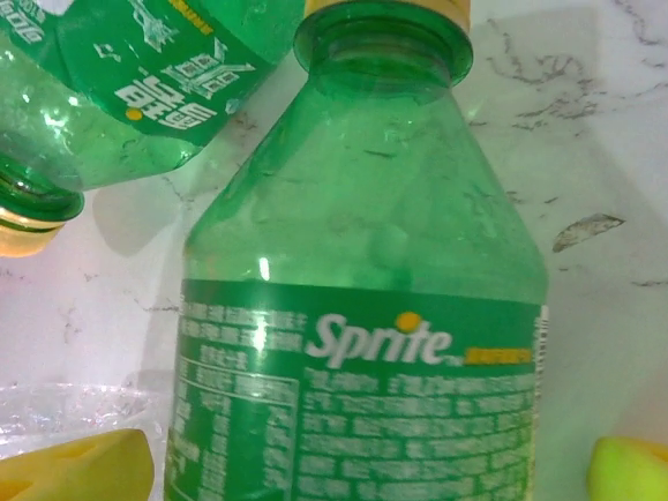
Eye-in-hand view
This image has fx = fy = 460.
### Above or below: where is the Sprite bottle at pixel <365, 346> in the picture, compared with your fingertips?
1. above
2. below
1

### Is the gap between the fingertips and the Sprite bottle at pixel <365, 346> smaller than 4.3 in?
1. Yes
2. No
1

